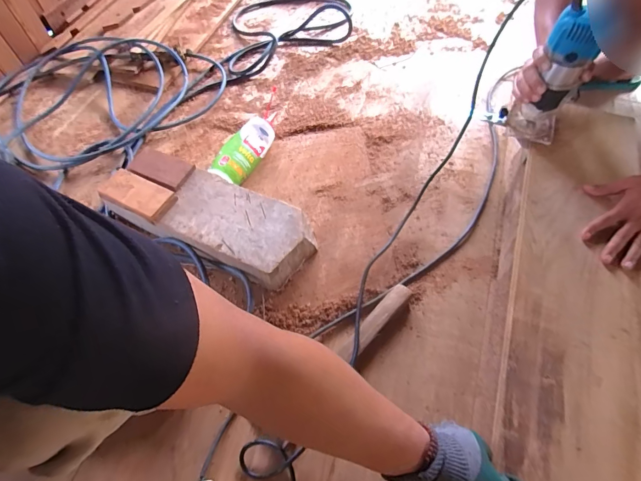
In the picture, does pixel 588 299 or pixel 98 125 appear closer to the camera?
pixel 588 299

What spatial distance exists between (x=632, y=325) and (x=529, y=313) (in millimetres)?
132

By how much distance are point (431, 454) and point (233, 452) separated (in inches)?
11.93

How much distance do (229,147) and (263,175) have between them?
0.09m

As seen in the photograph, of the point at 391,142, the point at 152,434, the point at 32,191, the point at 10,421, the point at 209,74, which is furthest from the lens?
the point at 209,74

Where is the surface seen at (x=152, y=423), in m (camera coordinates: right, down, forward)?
(-0.257, 0.279, 0.532)

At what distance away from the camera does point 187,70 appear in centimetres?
95.6

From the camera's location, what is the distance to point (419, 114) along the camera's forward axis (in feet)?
2.85

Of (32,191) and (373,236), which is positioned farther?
(373,236)

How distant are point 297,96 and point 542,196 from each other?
23.08 inches

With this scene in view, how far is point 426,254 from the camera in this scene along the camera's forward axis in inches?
26.78

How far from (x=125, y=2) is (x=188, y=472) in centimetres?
128.6

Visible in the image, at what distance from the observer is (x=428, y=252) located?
26.86 inches

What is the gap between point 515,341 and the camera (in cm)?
50.9

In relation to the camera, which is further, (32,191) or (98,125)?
(98,125)

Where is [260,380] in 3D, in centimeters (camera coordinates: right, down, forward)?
(-4.6, 10.7, 27.3)

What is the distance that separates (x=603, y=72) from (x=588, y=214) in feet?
1.61

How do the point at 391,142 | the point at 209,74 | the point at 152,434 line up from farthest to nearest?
1. the point at 209,74
2. the point at 391,142
3. the point at 152,434

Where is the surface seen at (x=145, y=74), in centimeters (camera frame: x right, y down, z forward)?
(-46.8, -44.4, 93.2)

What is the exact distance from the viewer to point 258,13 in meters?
1.10

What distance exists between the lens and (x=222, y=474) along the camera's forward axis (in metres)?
0.50

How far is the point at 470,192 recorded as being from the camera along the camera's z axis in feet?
2.46

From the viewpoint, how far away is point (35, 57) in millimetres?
960
